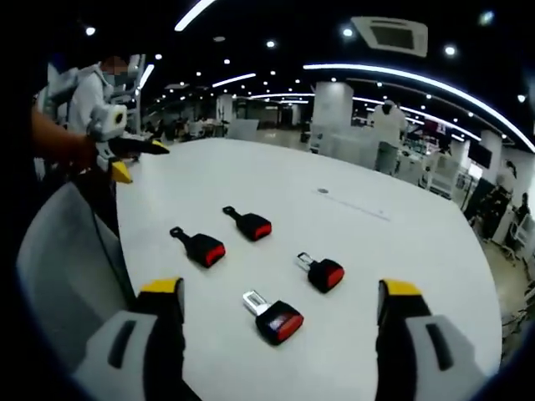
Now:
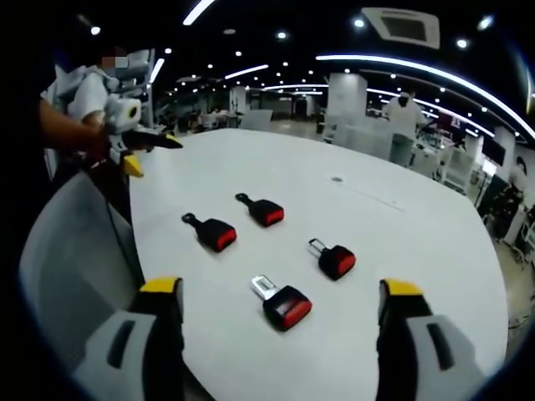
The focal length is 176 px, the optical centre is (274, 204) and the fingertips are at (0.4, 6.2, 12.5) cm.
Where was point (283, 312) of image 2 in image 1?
[276, 326]
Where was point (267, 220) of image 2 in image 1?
[255, 235]
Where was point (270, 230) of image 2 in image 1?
[258, 244]
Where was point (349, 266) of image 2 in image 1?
[338, 279]
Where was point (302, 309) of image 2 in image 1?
[294, 323]
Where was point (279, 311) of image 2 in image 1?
[272, 326]
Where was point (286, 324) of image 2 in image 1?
[279, 338]
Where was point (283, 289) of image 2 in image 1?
[275, 304]
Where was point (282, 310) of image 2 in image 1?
[274, 325]
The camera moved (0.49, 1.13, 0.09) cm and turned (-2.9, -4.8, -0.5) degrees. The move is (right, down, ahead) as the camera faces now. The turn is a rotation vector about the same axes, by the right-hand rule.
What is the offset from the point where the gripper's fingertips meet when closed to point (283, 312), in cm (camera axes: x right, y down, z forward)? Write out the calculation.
Match in image 1: (276, 326)
Lens distortion: too large to triangulate
Depth by eye ≈ 17.7 cm
Right of the camera ≈ 1.1 cm
Down from the camera ≈ 12.5 cm
From the fingertips = (right, down, depth) - fingertips = (1.1, 12.5, 17.7) - (0.4, 6.2, 12.5) = (0.7, 6.3, 5.2) cm
Would the fingertips close on that exact spot? no
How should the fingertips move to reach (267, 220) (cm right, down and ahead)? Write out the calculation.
Match in image 1: (255, 235)
Lens distortion: small
Without the rotation = (255, 235) rotated by (2.9, 4.8, 0.5) degrees = (270, 226)
Shift in y = 226 - 220 = 6 px, too small to triangulate
Depth by eye ≈ 34.5 cm
Right of the camera = (x - centre x) · depth / focal length = (267 - 274) · 34.5 / 176 = -1.4 cm
Down from the camera = (y - centre y) · depth / focal length = (220 - 204) · 34.5 / 176 = 3.1 cm
From the fingertips = (right, down, depth) - fingertips = (-1.4, 3.1, 34.5) - (0.4, 6.2, 12.5) = (-1.8, -3.1, 22.0) cm
Would the fingertips close on that exact spot? no
